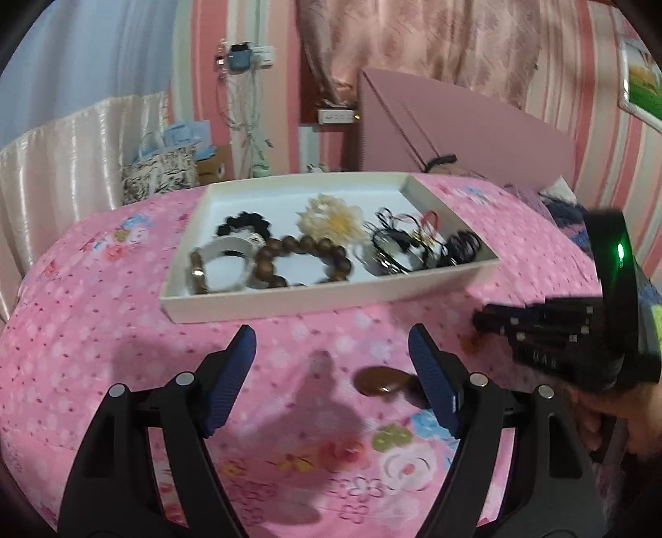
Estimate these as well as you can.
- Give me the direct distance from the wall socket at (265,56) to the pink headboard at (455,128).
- Around 88.7 cm.
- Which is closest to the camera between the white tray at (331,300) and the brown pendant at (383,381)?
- The brown pendant.
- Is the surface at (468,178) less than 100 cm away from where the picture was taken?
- Yes.
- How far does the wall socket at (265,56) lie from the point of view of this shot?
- Around 70.5 cm.
